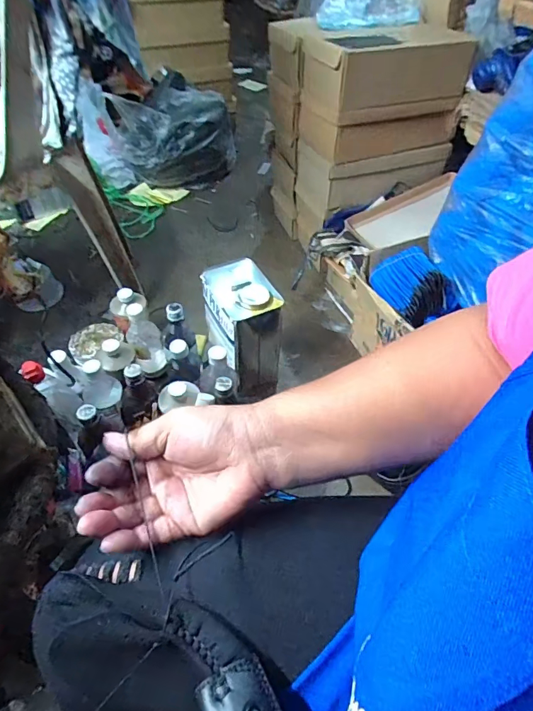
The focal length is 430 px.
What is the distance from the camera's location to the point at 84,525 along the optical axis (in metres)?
0.263

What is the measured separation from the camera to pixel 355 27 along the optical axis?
0.924 m

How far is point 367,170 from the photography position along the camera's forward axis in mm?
980

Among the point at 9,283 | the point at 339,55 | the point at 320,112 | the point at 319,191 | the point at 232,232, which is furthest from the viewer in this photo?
the point at 232,232

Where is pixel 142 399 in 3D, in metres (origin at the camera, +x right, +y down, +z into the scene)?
(-0.222, 0.080, 0.767)

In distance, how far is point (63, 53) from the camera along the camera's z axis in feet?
2.256

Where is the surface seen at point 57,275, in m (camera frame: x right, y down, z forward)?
(-0.565, -0.216, 1.156)

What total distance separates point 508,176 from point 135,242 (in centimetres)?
92.7

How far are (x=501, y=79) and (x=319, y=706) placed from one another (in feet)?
3.587

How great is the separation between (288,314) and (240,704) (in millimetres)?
869

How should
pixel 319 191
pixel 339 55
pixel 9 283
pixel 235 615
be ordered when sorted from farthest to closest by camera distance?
pixel 319 191
pixel 339 55
pixel 9 283
pixel 235 615

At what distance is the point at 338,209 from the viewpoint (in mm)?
1019

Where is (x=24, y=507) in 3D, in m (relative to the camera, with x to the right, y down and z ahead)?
(-0.259, 0.163, 0.458)

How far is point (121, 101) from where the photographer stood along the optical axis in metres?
1.265

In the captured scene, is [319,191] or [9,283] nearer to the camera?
[9,283]

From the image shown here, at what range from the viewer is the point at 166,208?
1350 millimetres

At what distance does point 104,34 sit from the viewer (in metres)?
0.656

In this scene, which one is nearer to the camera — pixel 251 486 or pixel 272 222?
pixel 251 486

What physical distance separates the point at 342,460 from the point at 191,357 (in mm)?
561

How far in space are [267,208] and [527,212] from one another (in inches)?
33.70

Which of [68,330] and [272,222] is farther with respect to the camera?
[272,222]

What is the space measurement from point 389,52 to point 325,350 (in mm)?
605

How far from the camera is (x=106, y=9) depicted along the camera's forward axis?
62.3cm
